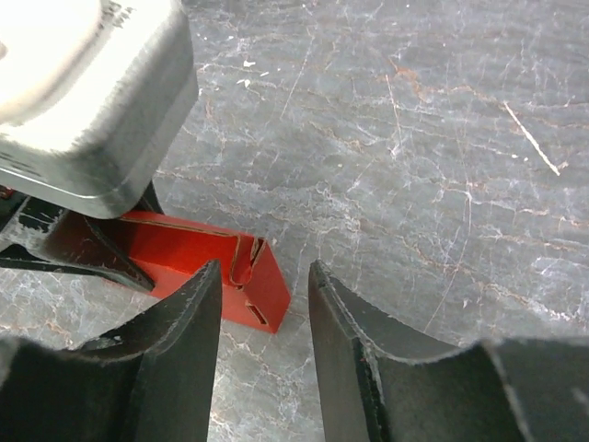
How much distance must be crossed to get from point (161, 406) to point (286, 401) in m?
0.165

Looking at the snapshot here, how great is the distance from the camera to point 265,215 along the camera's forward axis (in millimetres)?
273

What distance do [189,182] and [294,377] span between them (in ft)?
0.523

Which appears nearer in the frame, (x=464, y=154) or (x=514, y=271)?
(x=514, y=271)

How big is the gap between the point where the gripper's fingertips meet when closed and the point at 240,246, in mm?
23

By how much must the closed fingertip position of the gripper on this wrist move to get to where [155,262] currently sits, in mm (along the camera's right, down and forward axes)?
(-51, 2, 28)

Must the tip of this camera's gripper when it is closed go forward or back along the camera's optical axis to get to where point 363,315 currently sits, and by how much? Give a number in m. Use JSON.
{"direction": "back", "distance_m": 0.056}

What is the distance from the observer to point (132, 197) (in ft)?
0.248

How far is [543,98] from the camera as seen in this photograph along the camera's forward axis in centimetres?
29.6

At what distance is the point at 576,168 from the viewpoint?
10.40 inches

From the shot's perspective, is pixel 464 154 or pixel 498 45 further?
pixel 498 45

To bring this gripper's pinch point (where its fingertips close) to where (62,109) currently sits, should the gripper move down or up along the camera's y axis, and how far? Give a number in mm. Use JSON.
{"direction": "up", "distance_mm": 35}

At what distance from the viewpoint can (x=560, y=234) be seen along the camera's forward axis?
24.3cm

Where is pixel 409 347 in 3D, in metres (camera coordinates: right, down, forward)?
(0.020, 0.022, 0.072)

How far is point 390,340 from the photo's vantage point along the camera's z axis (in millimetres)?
77

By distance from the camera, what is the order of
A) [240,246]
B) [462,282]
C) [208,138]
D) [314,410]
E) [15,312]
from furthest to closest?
[208,138], [15,312], [462,282], [314,410], [240,246]

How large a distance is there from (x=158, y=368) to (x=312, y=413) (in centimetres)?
17.0

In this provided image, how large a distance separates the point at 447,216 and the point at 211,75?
0.773 ft

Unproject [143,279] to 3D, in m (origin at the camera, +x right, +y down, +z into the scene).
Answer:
(-0.077, 0.030, 0.197)

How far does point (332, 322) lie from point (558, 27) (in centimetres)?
35.9

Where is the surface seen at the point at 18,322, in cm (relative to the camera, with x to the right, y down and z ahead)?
(-18.6, 6.8, 25.4)

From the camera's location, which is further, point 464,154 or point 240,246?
point 464,154

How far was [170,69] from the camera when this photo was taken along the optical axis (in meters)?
0.074

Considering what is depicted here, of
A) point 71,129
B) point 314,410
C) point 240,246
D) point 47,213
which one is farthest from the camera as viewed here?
point 314,410

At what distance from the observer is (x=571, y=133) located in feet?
0.911

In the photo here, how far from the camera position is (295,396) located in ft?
0.702

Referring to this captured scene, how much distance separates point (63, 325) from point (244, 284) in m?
0.161
